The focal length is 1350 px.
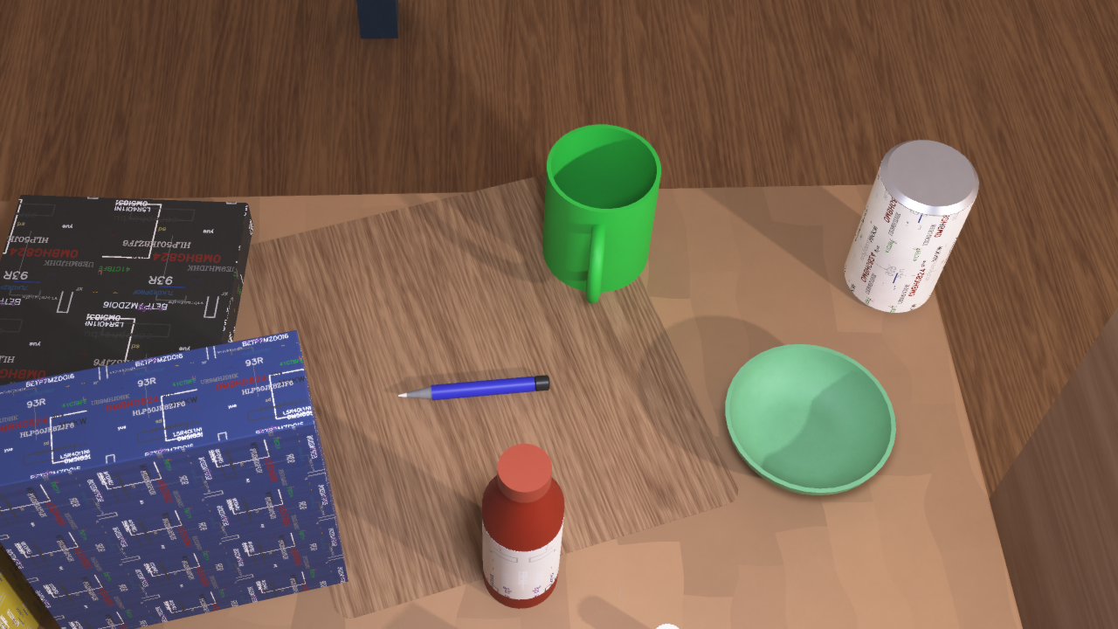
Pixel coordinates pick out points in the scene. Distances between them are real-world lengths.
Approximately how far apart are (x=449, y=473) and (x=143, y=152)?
5.072ft

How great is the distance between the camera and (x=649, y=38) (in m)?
2.462

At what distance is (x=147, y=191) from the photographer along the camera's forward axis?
221.7 cm

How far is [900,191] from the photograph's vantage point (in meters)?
0.893

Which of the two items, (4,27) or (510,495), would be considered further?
(4,27)

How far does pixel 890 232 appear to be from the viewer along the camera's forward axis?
918mm

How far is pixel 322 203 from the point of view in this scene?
1023 mm

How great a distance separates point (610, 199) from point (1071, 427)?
0.608 m

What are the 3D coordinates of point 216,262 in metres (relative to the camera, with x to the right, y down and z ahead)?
(-0.242, -0.037, 0.955)

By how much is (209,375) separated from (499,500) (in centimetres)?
17.4

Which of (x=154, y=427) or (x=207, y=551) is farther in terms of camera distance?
(x=207, y=551)

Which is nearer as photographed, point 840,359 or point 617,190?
point 840,359

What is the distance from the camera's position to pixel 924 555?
880 millimetres

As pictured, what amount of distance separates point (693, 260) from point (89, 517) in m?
0.480

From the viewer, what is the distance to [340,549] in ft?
2.668

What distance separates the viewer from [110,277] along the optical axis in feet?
3.098

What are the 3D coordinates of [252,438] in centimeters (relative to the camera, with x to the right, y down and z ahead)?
(-15.5, 6.2, 68.4)
